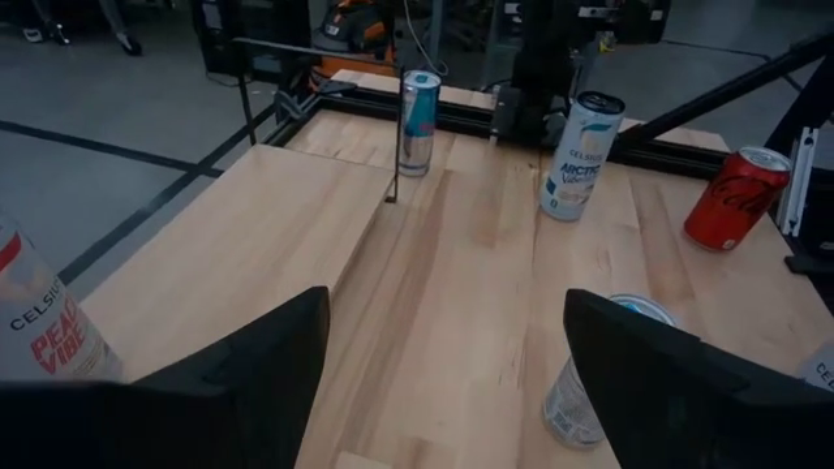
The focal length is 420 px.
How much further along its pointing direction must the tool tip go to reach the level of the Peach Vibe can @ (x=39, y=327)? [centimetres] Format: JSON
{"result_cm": 11.0}
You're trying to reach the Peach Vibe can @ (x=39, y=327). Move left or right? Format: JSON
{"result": "left"}
